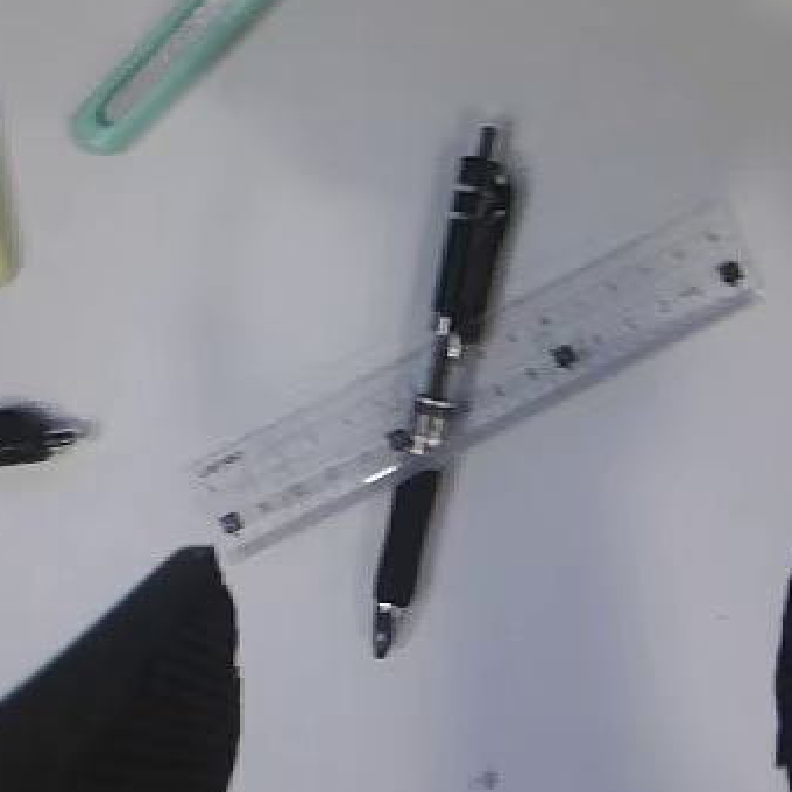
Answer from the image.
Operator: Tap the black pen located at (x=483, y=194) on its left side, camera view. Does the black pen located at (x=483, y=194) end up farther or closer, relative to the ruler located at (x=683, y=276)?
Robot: closer
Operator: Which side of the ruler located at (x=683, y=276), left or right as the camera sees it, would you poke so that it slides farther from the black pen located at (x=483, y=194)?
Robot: left
